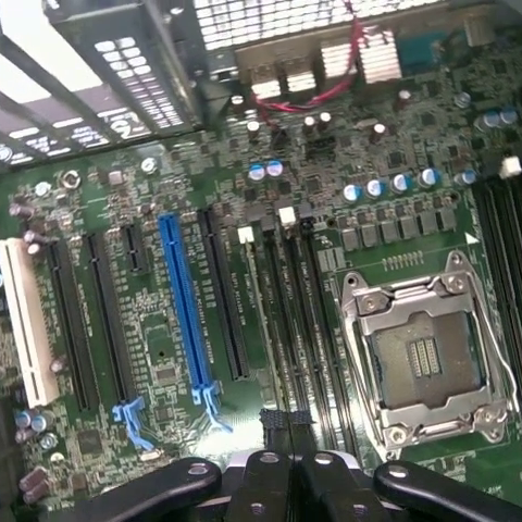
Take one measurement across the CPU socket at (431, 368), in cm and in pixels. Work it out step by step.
Real span ≈ 8.3 cm
Edge pixels: (414, 280), (445, 436)
Span in the image = √((445 - 414)² + (436 - 280)²) = 159 px
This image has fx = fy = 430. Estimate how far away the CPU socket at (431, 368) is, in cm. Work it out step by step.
Depth = focal length · real span / span in the image = 430 · 8.3 / 159 = 22.4 cm
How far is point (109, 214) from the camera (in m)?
0.233
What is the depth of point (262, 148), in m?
0.232
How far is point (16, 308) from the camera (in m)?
0.218
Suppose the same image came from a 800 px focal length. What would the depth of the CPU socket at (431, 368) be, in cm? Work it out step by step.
Depth = focal length · real span / span in the image = 800 · 8.3 / 159 = 41.8 cm
